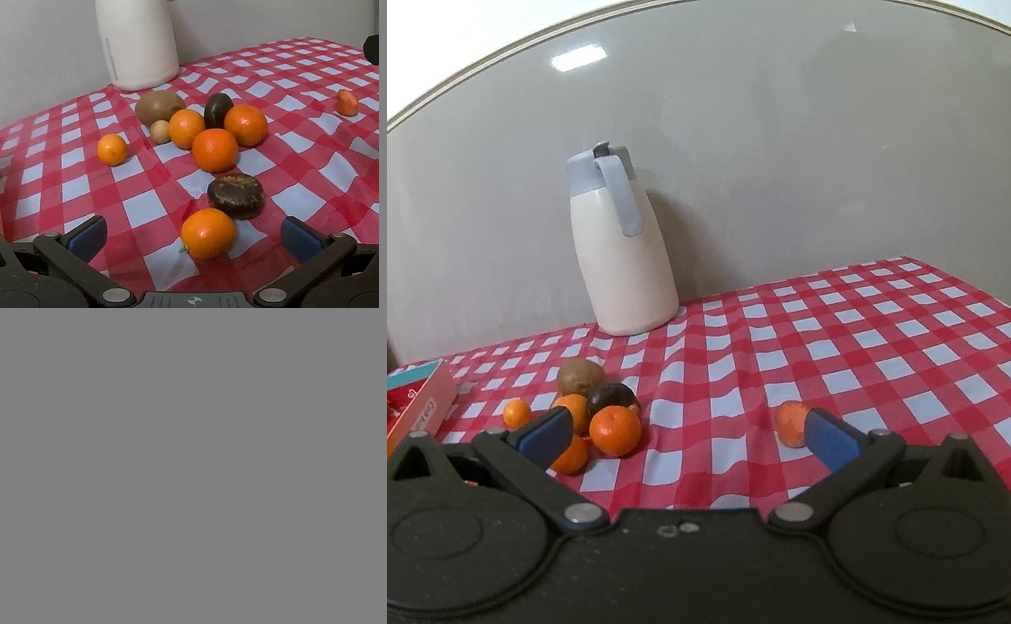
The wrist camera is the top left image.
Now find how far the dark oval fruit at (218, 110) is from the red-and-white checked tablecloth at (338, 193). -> Roughly 13.5cm.
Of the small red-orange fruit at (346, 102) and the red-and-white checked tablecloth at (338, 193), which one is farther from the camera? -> It's the small red-orange fruit.
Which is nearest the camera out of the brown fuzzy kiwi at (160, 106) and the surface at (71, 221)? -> The closer one is the surface at (71, 221).
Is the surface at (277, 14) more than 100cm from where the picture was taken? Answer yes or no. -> No.
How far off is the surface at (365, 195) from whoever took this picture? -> Roughly 16.7cm.
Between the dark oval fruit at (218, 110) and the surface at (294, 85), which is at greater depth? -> The more distant is the surface at (294, 85).
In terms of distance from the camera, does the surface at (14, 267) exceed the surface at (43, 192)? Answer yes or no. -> No.
